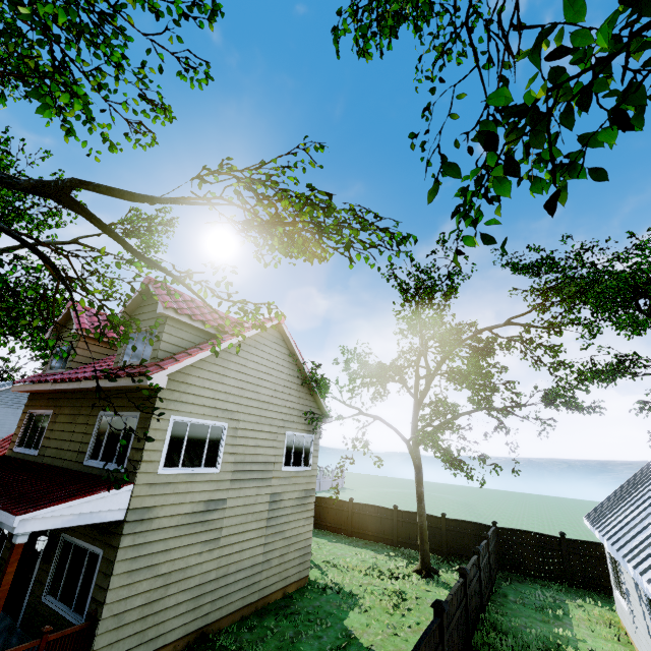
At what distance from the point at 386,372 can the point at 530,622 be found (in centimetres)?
1101

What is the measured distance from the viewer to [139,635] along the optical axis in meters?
7.25

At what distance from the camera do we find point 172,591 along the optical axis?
798cm

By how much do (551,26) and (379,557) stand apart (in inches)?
770

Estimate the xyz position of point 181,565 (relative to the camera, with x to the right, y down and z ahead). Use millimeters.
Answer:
(-3652, 6077, 8258)

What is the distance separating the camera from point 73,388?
31.6ft

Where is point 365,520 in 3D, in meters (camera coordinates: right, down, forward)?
(2.43, 11.80, 19.72)

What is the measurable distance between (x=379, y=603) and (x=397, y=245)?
12579 mm

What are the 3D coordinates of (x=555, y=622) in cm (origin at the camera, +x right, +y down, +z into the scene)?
(783, 1008, 1106)

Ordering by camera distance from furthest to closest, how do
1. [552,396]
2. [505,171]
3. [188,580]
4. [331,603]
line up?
1. [552,396]
2. [331,603]
3. [188,580]
4. [505,171]

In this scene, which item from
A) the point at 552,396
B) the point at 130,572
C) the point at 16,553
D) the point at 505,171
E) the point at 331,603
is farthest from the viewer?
the point at 552,396

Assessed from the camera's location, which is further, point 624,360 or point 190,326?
point 624,360

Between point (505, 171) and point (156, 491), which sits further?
point (156, 491)

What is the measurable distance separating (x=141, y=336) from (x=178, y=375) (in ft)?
6.57

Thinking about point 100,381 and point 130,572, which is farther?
point 100,381

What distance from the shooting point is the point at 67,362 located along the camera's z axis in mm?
11500

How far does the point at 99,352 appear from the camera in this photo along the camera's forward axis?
39.9 ft

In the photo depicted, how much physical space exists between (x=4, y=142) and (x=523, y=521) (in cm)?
4470

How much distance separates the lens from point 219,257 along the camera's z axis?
668 centimetres

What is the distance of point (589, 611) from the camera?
11.8 m

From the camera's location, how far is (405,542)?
1827cm

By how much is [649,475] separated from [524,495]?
58.8 m

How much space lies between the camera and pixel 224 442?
32.3 ft
